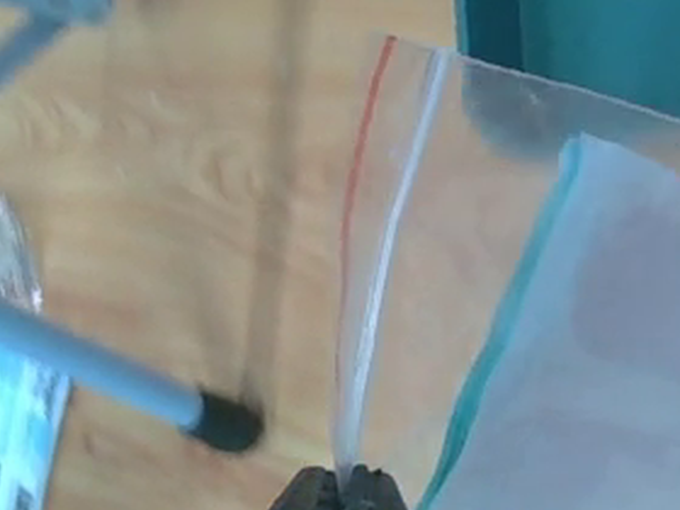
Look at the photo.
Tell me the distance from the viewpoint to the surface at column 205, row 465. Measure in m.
0.380 m
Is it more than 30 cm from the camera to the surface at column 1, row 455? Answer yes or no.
yes
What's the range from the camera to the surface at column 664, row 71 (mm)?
274 mm
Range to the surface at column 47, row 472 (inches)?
17.2 in
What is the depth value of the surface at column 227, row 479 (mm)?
372 mm
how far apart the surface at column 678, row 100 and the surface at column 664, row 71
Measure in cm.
0.9 cm
